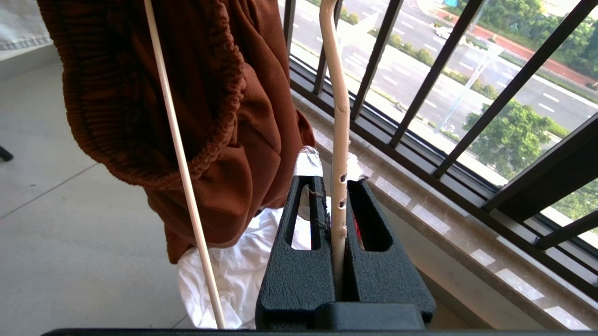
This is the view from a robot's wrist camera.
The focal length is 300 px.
the spot at pixel (271, 217) distance to camera: 57.4 centimeters
the spot at pixel (318, 117) distance to camera: 88.2 centimeters
